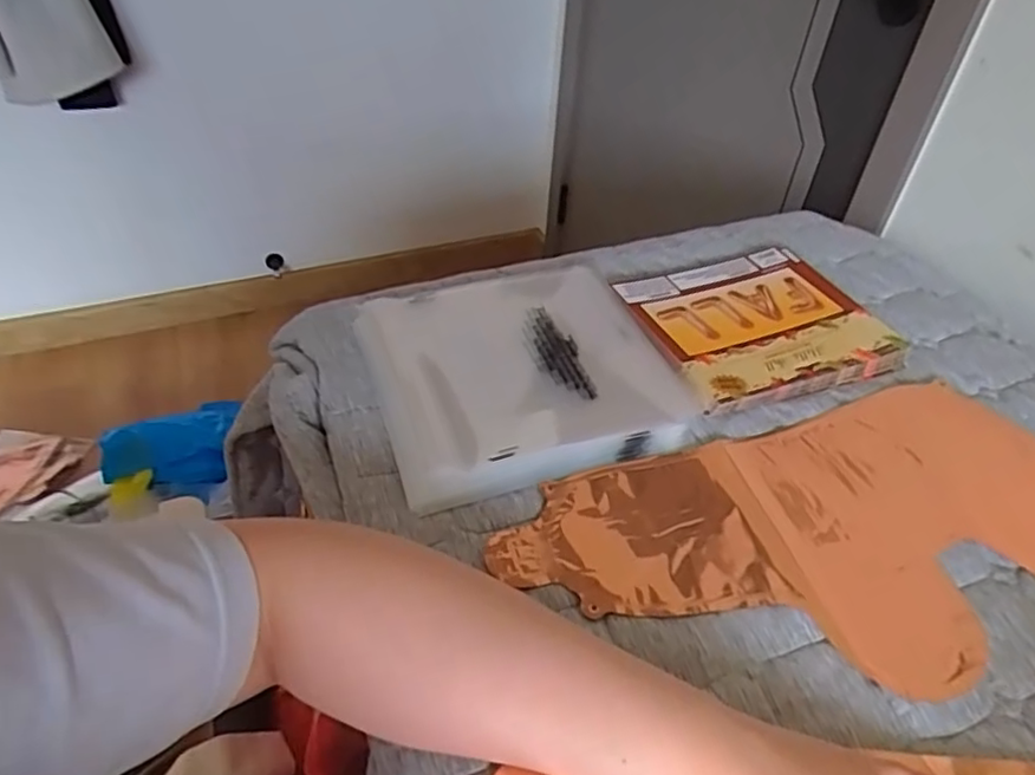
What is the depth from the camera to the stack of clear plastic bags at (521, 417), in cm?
54.2
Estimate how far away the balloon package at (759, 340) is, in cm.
60.6
